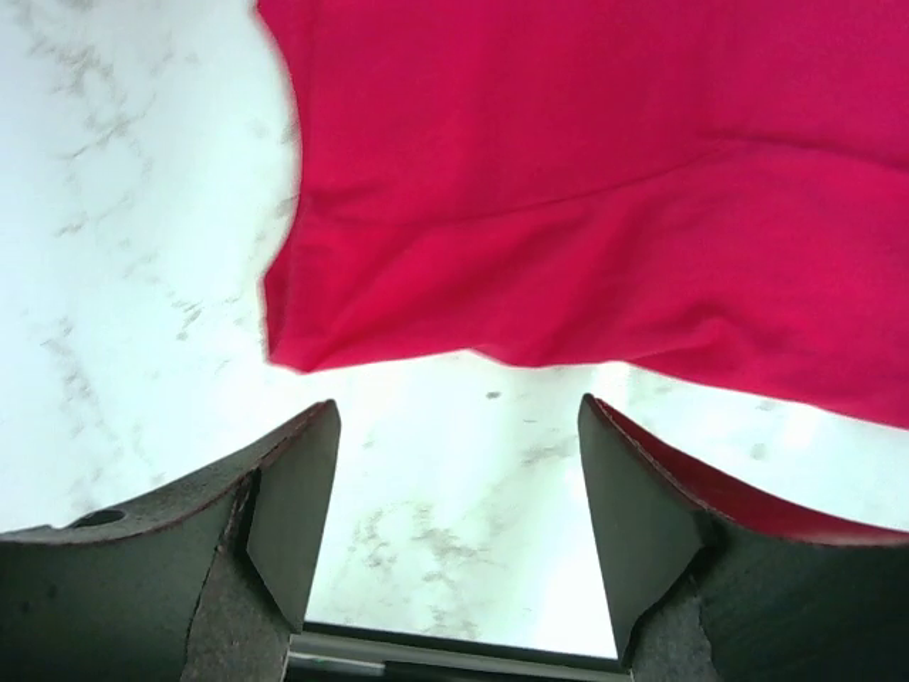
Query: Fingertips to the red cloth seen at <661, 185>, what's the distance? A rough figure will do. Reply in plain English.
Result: It's 20 cm.
